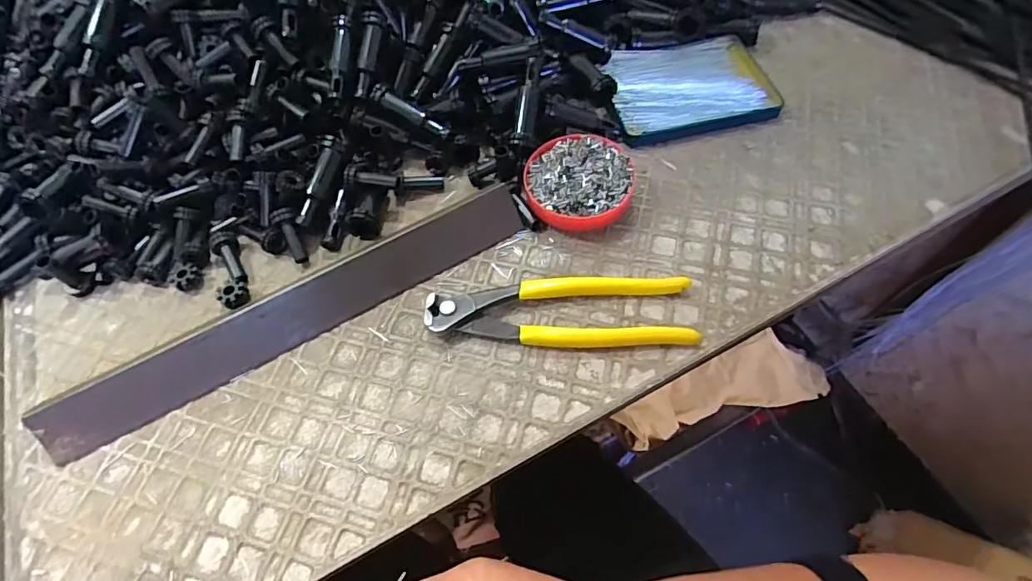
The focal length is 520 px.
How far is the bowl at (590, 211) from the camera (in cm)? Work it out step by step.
Edge pixels: (522, 180), (635, 180)
Physical size parallel to the image plane ≈ 8.1 cm
Apparent size = 635 − 522 = 113 px
Depth = focal length × physical size / apparent size = 520 × 8.1 / 113 = 37.3 cm
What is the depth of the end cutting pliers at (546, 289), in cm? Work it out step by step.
Edge pixels: (431, 332), (699, 332)
Physical size parallel to the image plane ≈ 17.0 cm
Apparent size = 699 − 431 = 268 px
Depth = focal length × physical size / apparent size = 520 × 17.0 / 268 = 33.0 cm
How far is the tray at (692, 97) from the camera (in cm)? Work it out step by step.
Edge pixels: (613, 106), (766, 73)
Physical size parallel to the image plane ≈ 13.0 cm
Apparent size = √((766 − 613)² + (106 − 73)²) = 157 px
Depth = focal length × physical size / apparent size = 520 × 13.0 / 157 = 43.1 cm
